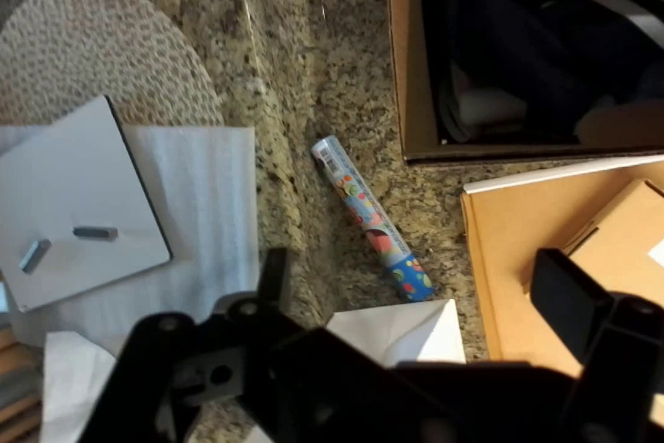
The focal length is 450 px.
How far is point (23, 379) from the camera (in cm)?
88.4
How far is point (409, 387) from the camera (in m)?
0.08
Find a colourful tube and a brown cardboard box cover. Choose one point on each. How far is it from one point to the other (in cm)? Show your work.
Colourful tube: at (373, 218), depth ≈ 54.0 cm
Brown cardboard box cover: at (490, 258), depth ≈ 52.5 cm
Gap in the image plane ≈ 14.2 cm
Depth gap = 54.0 − 52.5 = 1.5 cm
Distance = √(gap in the image plane² + depth gap²) = √(14.2² + 1.5²) = 14.3 cm
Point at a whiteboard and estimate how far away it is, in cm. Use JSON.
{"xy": [69, 203], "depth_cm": 57.3}
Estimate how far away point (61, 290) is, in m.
0.61
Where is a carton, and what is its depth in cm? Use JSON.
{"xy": [634, 246], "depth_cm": 44.9}
